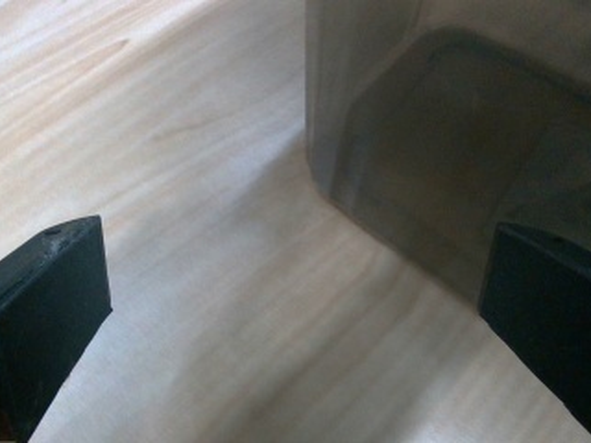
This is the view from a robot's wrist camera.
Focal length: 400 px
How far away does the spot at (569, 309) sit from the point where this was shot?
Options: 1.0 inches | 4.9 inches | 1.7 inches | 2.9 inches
2.9 inches
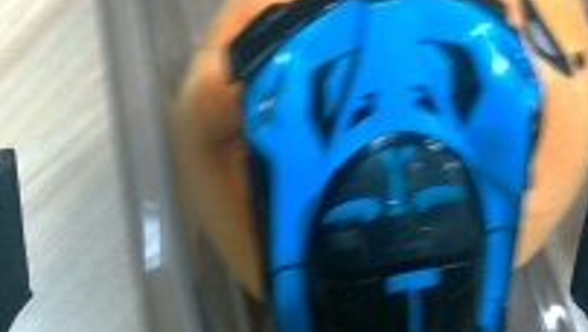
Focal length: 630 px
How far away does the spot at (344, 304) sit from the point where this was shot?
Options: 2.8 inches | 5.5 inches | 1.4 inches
5.5 inches
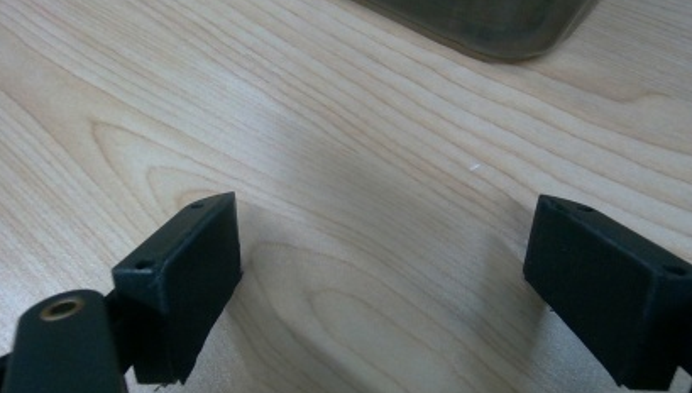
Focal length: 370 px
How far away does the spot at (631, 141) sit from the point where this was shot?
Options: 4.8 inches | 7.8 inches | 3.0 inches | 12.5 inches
4.8 inches
